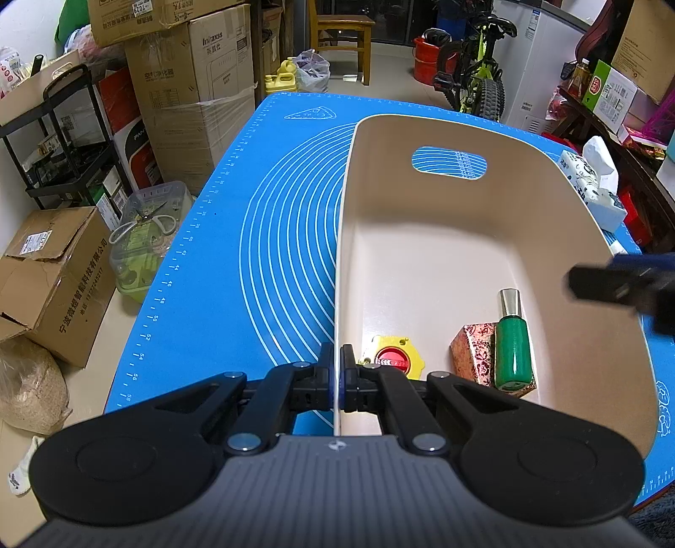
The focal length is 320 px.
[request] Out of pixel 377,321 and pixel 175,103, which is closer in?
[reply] pixel 377,321
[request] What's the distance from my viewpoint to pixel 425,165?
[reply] 41.6 cm
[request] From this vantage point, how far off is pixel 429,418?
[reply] 6.7 cm
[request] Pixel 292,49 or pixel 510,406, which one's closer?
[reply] pixel 510,406
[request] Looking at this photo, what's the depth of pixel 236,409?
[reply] 7.8 cm
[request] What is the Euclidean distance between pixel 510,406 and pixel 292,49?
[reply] 203.3 cm
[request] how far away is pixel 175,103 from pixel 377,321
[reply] 87.3 cm
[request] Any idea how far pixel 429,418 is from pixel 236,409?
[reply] 5.1 cm
